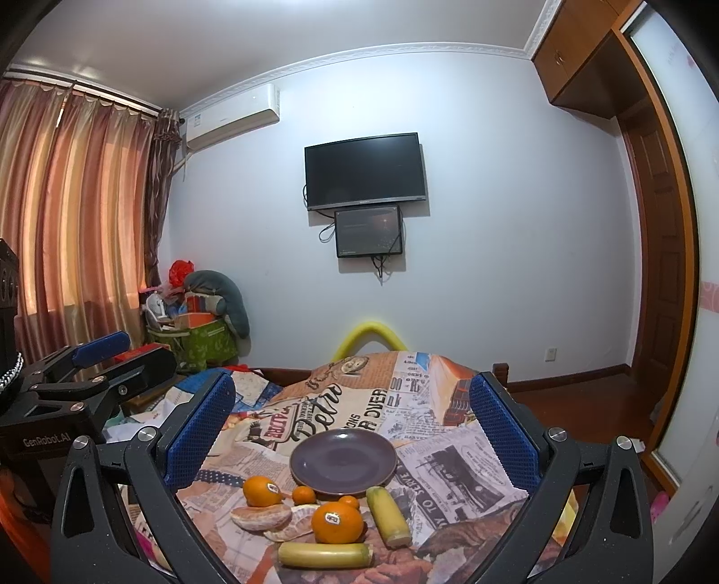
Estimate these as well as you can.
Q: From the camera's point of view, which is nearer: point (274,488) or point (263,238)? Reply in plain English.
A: Of point (274,488) and point (263,238), nearest the camera position is point (274,488).
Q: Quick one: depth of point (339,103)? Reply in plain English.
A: Relative to the camera, point (339,103) sits at a depth of 1.58 metres.
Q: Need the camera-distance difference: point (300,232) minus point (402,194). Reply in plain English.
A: The camera's distance to point (300,232) is greater than its distance to point (402,194) by 0.24 metres.
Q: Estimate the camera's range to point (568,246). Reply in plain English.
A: Looking through the camera, point (568,246) is about 1.41 metres away.
